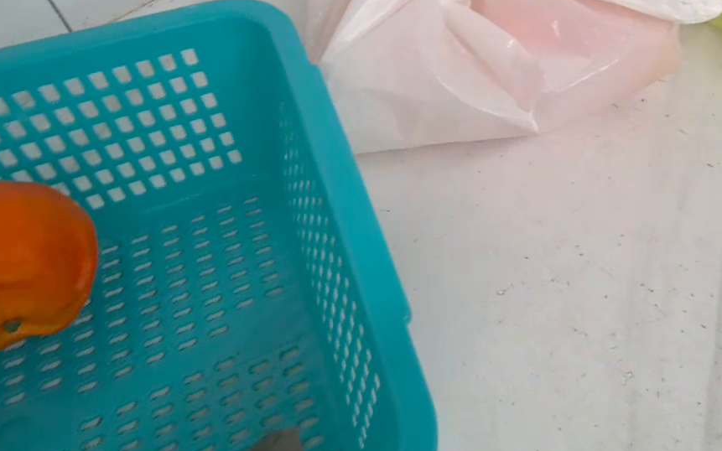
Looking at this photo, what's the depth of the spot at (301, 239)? about 13.3 in
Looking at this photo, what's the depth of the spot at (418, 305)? about 13.2 in
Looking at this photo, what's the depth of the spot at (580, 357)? about 12.1 in
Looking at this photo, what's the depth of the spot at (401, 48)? about 11.8 in
